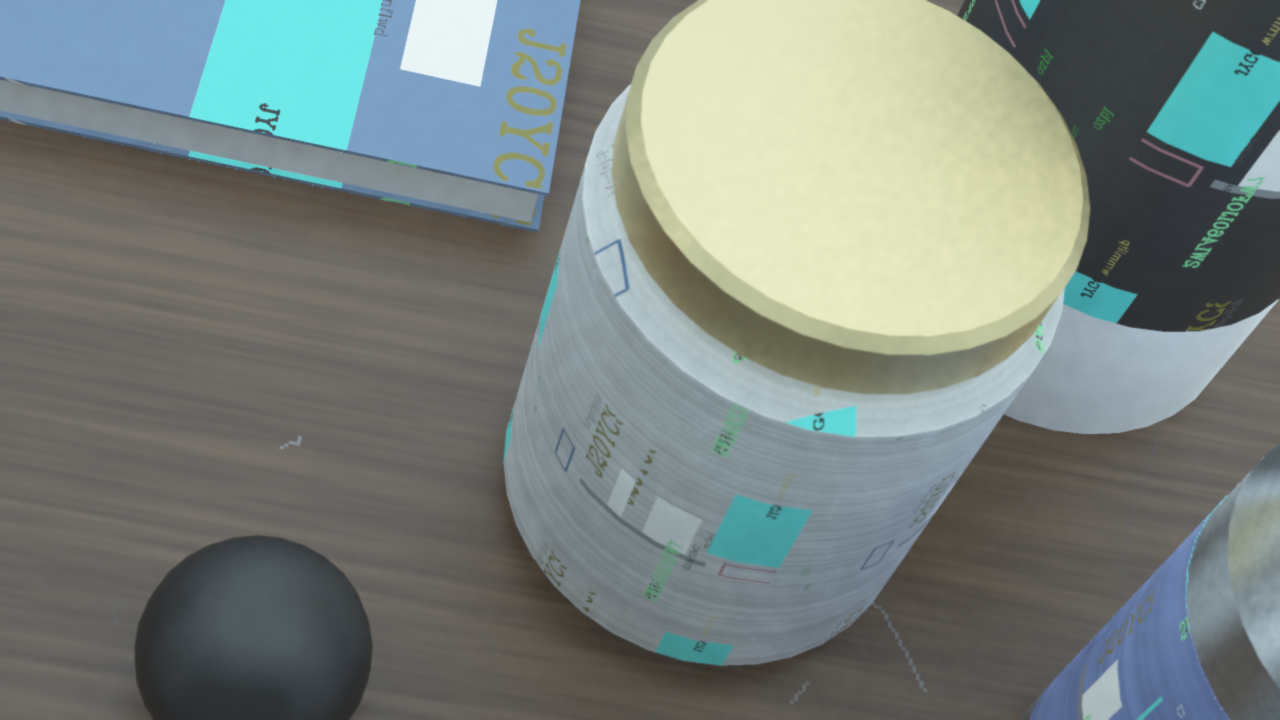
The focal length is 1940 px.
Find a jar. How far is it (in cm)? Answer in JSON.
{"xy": [786, 317], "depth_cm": 28.0}
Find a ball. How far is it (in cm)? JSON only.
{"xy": [253, 636], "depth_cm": 31.1}
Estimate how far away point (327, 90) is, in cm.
40.9
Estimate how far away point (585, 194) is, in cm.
30.9
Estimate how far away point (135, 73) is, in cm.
40.0
